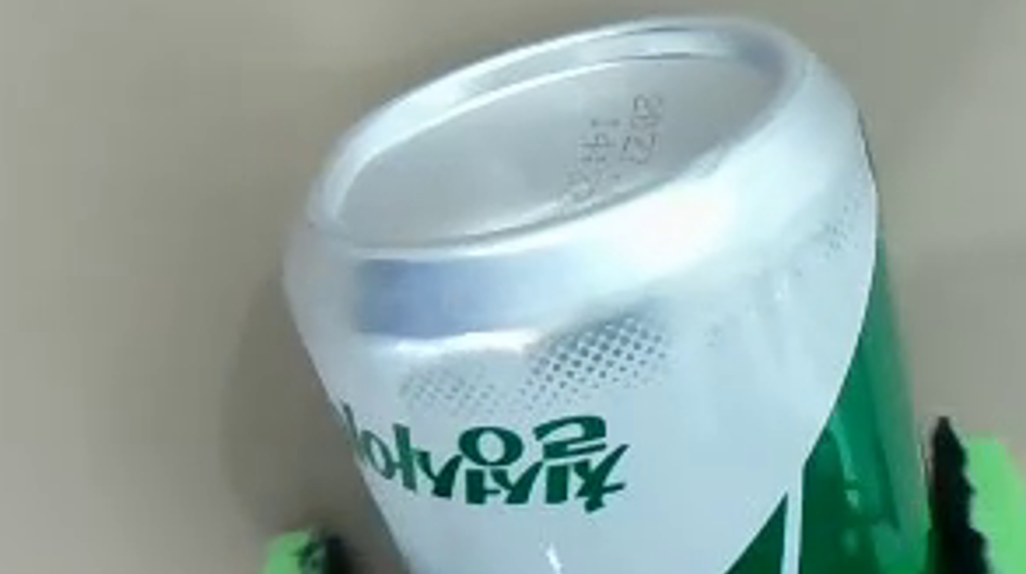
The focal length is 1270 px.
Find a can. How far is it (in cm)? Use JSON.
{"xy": [590, 278], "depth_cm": 9.0}
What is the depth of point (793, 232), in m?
0.09
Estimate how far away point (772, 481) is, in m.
0.10
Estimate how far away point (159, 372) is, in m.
0.13
